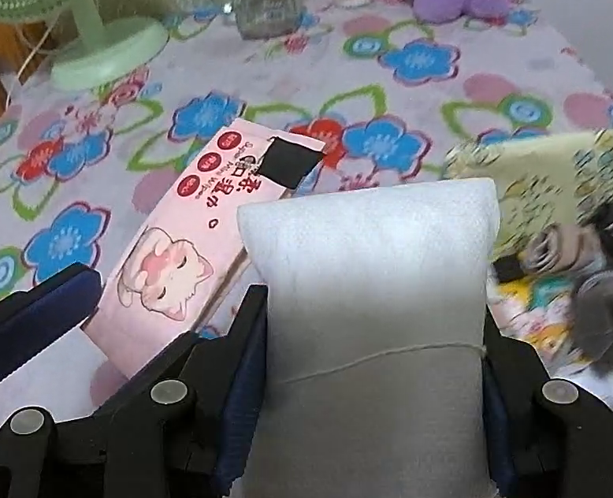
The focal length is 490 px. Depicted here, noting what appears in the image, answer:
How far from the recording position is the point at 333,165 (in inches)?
14.80

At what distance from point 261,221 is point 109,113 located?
44.0 cm

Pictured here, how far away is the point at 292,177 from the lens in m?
0.15

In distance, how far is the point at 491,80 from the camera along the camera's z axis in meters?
0.42

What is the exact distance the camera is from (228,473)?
0.08 meters

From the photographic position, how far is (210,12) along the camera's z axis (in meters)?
0.63

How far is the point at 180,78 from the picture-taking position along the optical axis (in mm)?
510

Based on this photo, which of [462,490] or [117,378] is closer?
[462,490]

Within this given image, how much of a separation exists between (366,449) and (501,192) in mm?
175

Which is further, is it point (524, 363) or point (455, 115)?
point (455, 115)

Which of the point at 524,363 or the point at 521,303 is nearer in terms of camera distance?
the point at 524,363

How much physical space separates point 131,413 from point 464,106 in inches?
15.54

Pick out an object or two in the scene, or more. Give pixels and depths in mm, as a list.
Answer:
- white squashy foam pack (368,308): 100 mm

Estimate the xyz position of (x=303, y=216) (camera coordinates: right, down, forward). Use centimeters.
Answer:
(-0.1, -0.8, 11.7)

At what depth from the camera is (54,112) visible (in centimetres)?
51.4

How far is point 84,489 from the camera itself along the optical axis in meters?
0.07

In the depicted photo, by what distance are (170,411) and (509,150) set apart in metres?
0.19

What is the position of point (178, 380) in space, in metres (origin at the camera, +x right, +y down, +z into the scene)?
(-0.024, 0.025, 0.088)
